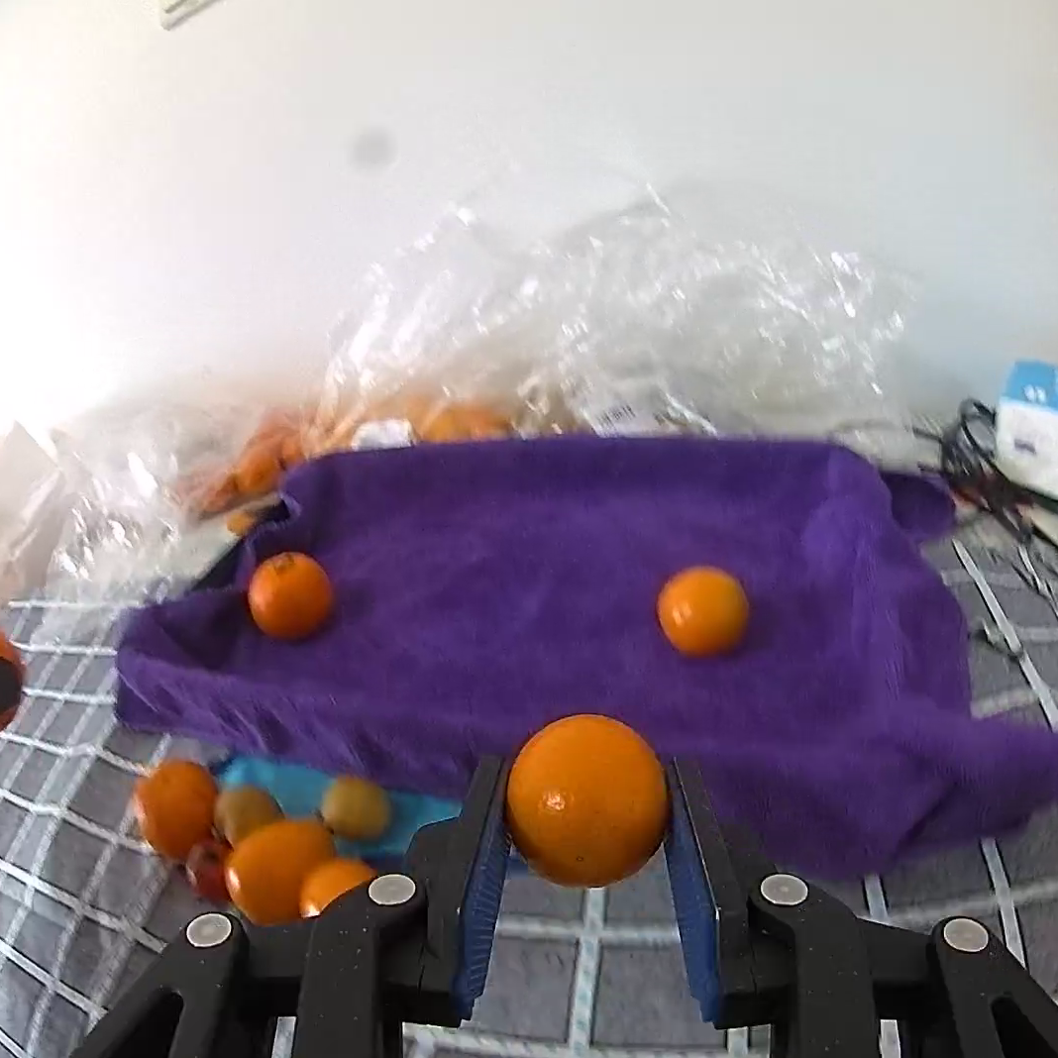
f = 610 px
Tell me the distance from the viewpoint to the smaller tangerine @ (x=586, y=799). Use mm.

Approx. 99 millimeters.

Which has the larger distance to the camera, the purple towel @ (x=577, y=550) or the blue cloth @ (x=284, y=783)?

The purple towel.

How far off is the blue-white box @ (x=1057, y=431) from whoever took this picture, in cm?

Approx. 28.2 centimeters.

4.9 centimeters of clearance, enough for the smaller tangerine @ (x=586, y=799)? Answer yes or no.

Yes.

